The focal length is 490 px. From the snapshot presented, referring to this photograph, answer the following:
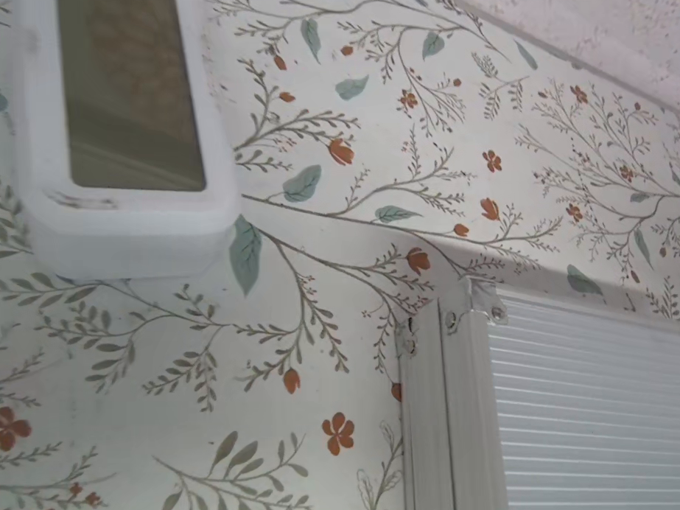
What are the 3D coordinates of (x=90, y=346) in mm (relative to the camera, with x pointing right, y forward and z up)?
(-98, 205, -35)

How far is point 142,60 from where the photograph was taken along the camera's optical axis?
21.6 cm

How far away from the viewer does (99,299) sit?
215 millimetres

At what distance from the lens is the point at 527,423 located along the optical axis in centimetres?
19.0

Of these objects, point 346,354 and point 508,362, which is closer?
point 508,362

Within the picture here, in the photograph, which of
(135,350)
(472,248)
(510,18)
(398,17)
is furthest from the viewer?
(510,18)

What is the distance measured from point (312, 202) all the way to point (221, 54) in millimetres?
97

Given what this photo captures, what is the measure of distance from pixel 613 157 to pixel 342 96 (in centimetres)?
24.2

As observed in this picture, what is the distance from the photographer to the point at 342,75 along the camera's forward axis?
32.3 cm

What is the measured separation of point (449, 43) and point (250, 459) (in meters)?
0.31

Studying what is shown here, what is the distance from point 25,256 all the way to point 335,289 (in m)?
0.13

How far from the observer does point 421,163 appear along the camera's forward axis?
0.32 m

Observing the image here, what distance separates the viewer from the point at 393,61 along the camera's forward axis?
34.7 centimetres

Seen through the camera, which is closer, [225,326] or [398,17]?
[225,326]

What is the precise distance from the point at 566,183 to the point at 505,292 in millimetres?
192

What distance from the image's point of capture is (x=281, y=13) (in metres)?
0.33

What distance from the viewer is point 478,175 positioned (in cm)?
33.0

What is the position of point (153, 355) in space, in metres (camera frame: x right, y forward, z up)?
(-0.076, 0.212, -0.040)

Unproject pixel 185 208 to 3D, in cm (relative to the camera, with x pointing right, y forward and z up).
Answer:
(-5.7, 19.3, 1.5)

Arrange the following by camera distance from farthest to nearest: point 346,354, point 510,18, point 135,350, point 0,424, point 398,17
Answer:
point 510,18 > point 398,17 > point 346,354 > point 135,350 > point 0,424

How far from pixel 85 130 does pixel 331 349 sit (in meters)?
0.13

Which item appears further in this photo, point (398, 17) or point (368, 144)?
point (398, 17)

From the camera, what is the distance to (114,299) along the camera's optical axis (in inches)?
8.53
